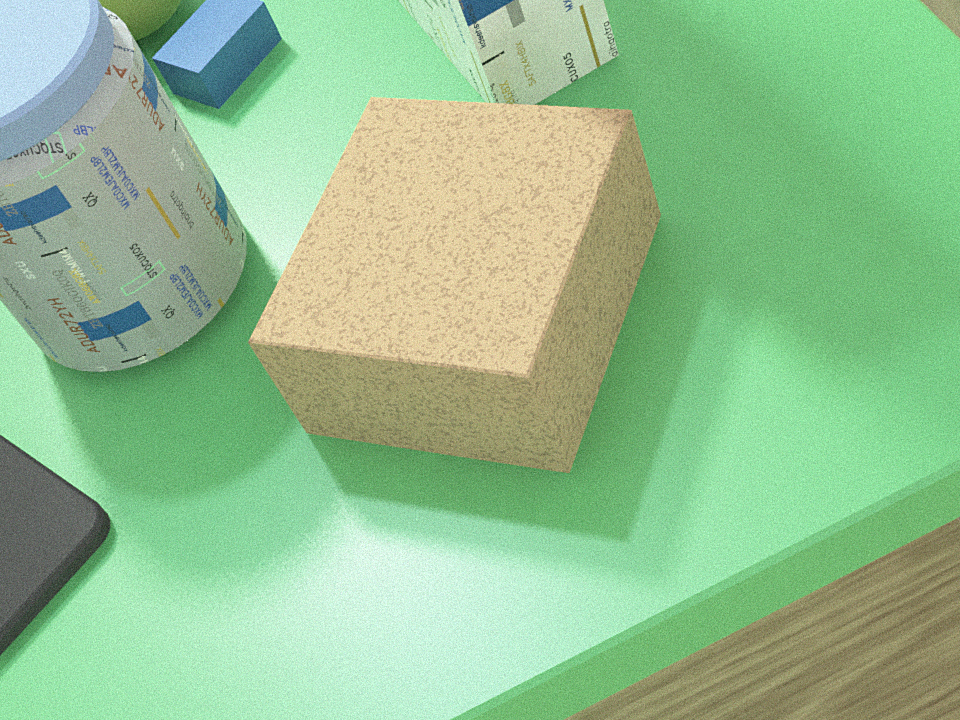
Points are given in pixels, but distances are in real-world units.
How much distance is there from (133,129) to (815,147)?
23.3cm

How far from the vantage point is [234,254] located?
576 mm

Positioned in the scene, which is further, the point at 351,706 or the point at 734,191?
the point at 734,191

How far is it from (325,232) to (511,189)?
0.06 m

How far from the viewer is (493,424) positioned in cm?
48.5

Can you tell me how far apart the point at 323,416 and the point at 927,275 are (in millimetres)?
201

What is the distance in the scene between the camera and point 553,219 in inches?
19.22

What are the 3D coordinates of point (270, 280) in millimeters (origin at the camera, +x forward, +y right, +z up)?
(583, -78, 30)

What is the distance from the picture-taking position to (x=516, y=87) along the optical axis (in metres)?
0.59

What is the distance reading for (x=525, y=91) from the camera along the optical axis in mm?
593

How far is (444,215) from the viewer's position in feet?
1.65

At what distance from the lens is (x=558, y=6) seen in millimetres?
574

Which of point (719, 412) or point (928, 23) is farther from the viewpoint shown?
point (928, 23)

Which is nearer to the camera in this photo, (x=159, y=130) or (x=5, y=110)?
(x=5, y=110)

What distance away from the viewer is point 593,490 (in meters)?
0.49

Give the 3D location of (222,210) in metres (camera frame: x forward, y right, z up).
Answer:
(0.571, -0.094, 0.054)

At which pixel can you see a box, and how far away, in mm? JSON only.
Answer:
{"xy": [464, 279], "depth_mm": 484}

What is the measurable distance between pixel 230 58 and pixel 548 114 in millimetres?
186
